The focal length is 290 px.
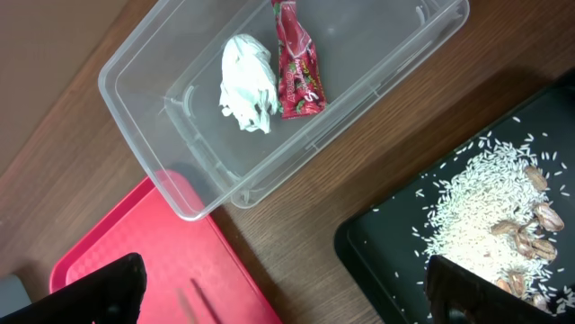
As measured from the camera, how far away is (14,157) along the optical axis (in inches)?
18.90

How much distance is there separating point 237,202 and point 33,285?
39.5 centimetres

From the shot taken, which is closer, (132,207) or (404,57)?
(404,57)

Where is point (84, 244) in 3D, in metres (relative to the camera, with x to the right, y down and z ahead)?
(-0.290, 0.120, 0.417)

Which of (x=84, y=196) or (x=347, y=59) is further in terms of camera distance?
(x=84, y=196)

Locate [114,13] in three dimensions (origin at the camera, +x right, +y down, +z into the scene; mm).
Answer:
(-242, -208, 410)

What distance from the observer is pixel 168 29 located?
0.29 m

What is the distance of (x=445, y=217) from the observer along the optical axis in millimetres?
284

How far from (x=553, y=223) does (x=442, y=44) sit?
0.631 ft

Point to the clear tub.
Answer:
[162, 117]

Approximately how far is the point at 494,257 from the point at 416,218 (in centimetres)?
7.5

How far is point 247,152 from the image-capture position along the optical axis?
349mm

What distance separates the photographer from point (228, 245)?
35.4 cm

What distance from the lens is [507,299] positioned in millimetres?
65

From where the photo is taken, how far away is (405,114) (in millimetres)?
299

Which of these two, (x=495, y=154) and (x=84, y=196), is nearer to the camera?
(x=495, y=154)

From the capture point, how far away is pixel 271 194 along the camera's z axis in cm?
34.3

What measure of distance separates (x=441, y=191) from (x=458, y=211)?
2.4cm
